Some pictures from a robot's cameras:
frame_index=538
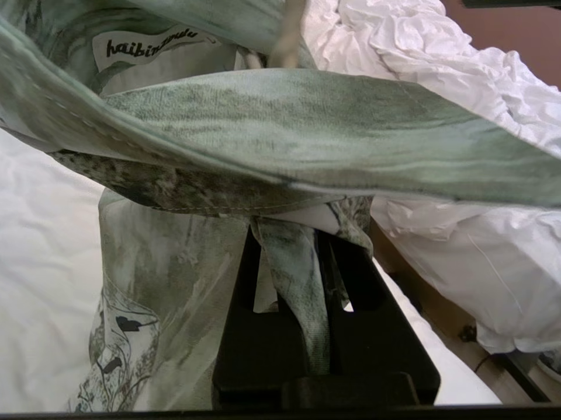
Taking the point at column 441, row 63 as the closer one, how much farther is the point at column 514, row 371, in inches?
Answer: Depth-wise, the point at column 514, row 371 exceeds the point at column 441, row 63 by 8.1 inches.
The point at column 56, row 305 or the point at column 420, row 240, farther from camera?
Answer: Out of the point at column 56, row 305 and the point at column 420, row 240, the one further from the camera is the point at column 420, row 240.
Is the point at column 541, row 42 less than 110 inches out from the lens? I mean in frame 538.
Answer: yes
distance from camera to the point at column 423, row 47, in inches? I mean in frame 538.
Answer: The camera depth at the point at column 423, row 47 is 47.4 inches.
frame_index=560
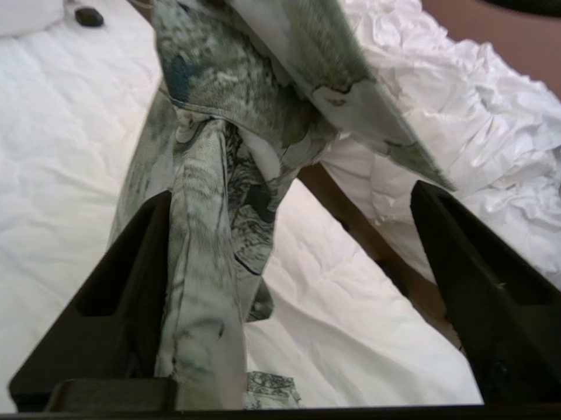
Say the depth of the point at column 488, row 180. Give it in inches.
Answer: By my estimate, the point at column 488, row 180 is 39.2 inches from the camera.
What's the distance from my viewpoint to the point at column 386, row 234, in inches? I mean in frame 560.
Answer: The z-distance from the camera to the point at column 386, row 234 is 47.3 inches.
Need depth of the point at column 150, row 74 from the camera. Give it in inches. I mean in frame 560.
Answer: Measured from the camera, the point at column 150, row 74 is 32.4 inches away.
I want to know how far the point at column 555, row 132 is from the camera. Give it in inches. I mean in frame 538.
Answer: From the lens, the point at column 555, row 132 is about 43.6 inches away.
